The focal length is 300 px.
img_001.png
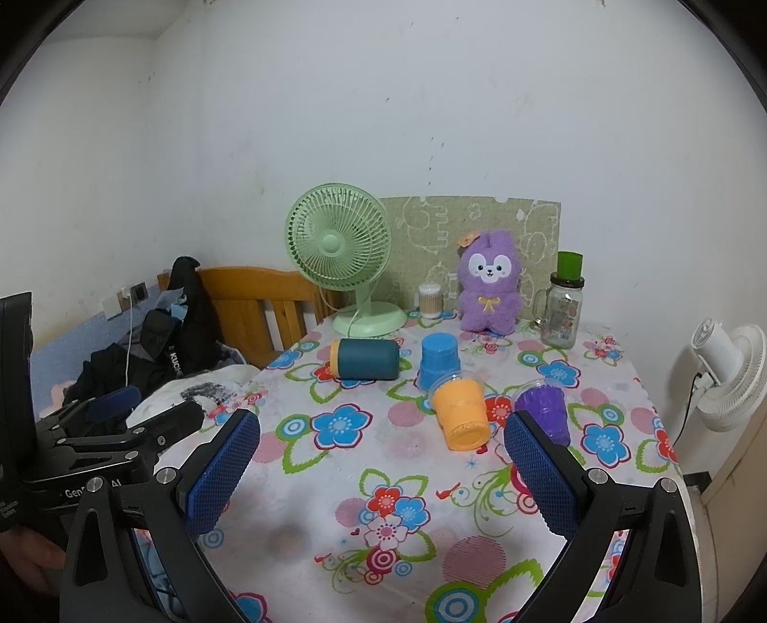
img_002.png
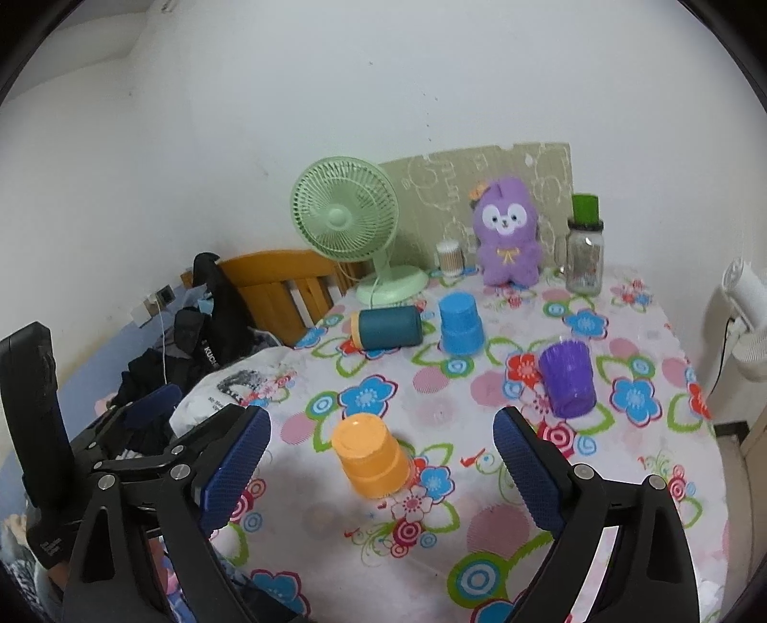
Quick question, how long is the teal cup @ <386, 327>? Looks like 115mm.
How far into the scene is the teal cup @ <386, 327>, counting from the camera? Roughly 474mm.
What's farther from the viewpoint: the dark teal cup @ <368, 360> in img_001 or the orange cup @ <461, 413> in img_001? The more distant is the dark teal cup.
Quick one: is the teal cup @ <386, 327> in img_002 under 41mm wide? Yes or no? No
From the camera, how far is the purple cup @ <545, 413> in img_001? Estimated at 295mm.
